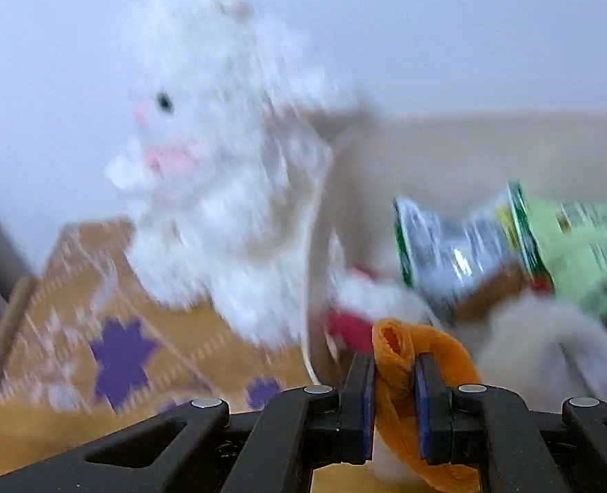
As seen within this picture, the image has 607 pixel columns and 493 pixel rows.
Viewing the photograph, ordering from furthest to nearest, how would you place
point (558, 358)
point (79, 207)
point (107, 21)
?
point (79, 207)
point (107, 21)
point (558, 358)

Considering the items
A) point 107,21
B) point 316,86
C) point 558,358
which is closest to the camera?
point 558,358

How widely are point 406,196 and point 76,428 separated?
30.1cm

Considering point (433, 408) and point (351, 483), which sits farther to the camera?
point (351, 483)

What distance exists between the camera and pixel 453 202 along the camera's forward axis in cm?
35.0

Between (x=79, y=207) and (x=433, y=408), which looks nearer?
(x=433, y=408)

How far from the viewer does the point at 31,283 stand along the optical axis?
0.461 metres

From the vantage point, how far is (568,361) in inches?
8.38

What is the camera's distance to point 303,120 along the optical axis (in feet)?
1.011

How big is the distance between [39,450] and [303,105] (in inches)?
12.55

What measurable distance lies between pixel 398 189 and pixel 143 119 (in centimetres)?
17.5

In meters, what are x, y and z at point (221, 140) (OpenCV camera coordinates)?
(-0.048, -0.060, 0.289)

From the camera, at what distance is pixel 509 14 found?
0.311 meters

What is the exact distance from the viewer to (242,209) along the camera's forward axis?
296 millimetres

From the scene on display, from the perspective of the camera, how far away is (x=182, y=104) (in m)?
0.279

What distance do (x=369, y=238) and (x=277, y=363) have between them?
110mm

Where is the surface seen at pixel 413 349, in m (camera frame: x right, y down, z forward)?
(0.027, 0.026, 0.126)

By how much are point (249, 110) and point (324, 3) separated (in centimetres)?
10.5

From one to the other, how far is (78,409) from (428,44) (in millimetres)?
376

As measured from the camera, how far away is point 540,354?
210mm

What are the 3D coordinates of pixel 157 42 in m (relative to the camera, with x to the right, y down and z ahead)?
(-0.085, -0.112, 0.265)

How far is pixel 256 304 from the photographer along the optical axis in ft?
1.085

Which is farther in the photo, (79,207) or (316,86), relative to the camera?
(79,207)
